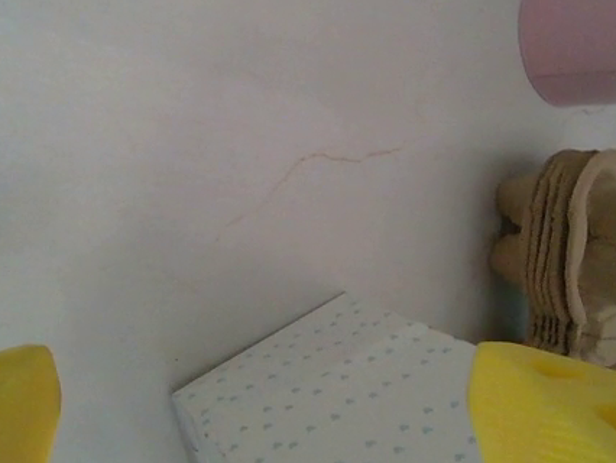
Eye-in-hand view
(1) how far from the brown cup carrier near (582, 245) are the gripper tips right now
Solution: 282 millimetres
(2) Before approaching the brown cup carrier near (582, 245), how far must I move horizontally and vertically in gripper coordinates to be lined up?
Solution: right: 178 millimetres, down: 104 millimetres
